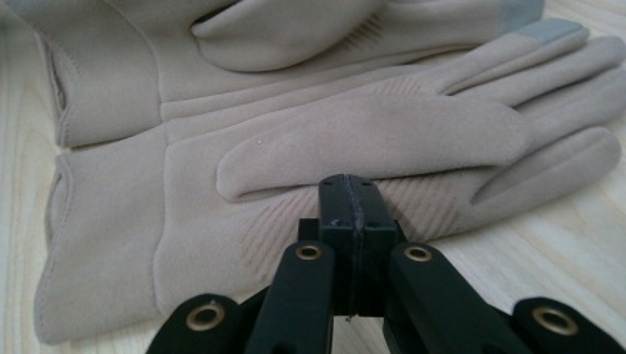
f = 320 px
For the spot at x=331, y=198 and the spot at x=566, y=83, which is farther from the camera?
Seen from the camera, of the spot at x=331, y=198 and the spot at x=566, y=83 the further one is the spot at x=566, y=83.

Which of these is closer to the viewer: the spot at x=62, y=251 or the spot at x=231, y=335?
Of the spot at x=62, y=251 and the spot at x=231, y=335, nearest the camera position is the spot at x=231, y=335.

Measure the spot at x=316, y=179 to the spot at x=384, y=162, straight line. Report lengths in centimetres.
A straight line from the spot at x=316, y=179 to the spot at x=384, y=162 would be 2.2 cm long.

